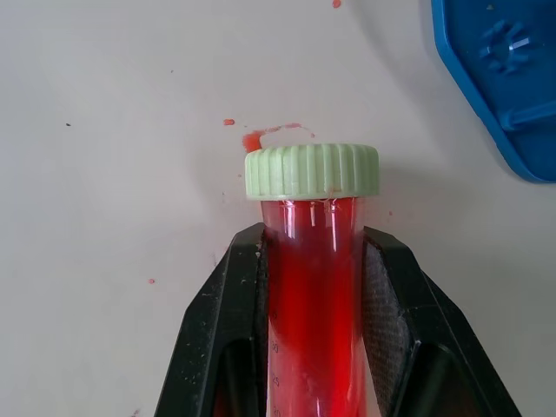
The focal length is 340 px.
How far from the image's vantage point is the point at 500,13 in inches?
4.26

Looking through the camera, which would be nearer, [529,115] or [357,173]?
[357,173]

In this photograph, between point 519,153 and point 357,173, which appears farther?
point 519,153

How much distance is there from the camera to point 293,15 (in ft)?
0.339

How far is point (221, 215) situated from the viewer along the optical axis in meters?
0.098

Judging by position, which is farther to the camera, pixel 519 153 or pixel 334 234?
pixel 519 153

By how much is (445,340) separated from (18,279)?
0.110 metres

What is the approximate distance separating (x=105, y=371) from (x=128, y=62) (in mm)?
91

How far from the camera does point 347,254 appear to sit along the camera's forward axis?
89 mm

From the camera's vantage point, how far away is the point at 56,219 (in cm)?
9.8

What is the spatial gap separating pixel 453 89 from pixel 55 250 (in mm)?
134

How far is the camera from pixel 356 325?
9.3 centimetres

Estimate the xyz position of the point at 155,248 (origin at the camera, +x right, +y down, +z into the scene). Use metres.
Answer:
(-0.036, 0.011, 0.099)

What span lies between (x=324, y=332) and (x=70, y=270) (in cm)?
7.4

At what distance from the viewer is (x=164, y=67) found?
99mm

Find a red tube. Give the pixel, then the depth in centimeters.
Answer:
(308,329), 8.9 centimeters

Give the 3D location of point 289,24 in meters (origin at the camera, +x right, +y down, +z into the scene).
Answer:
(0.003, -0.056, 0.103)

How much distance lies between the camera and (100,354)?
99mm
